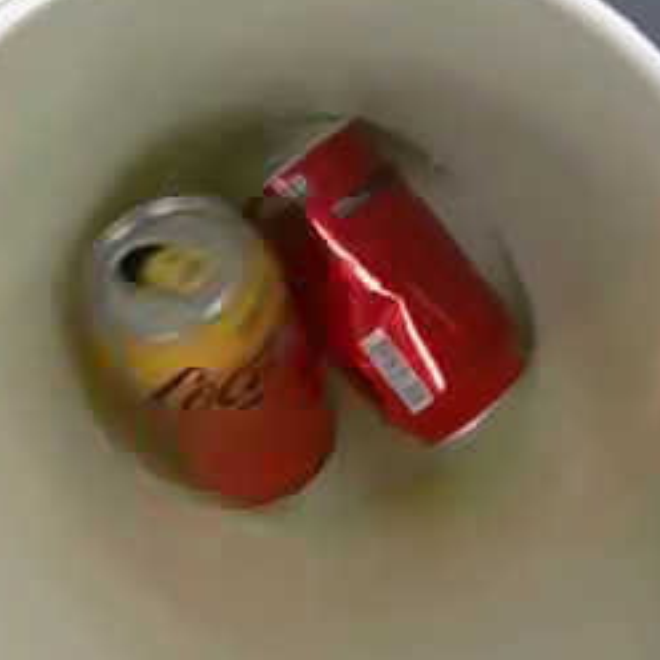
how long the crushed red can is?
11.8 cm
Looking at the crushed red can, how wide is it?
6.1 cm
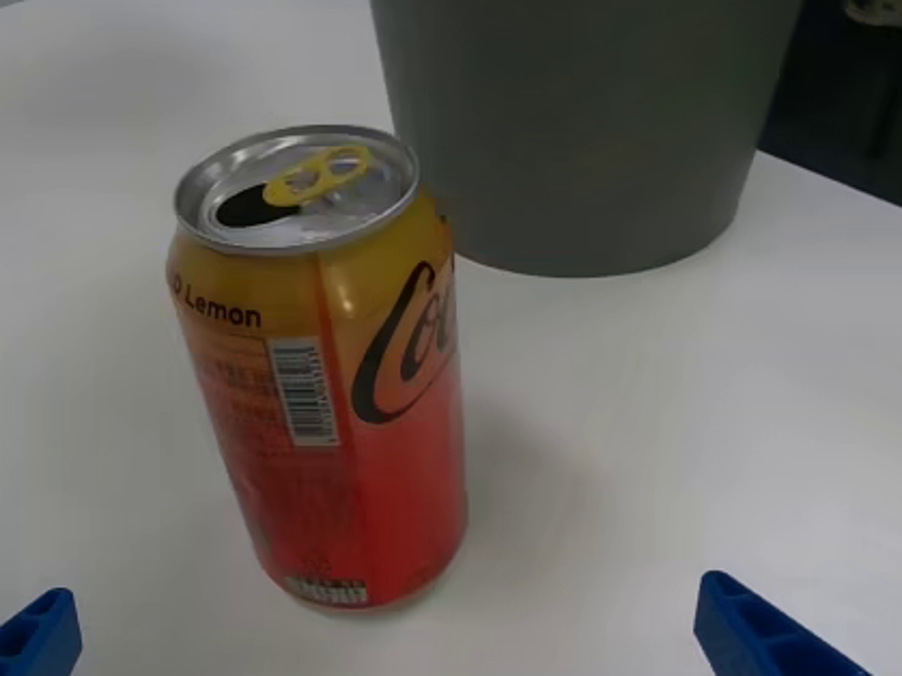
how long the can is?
12.9 cm
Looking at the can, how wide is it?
6.2 cm
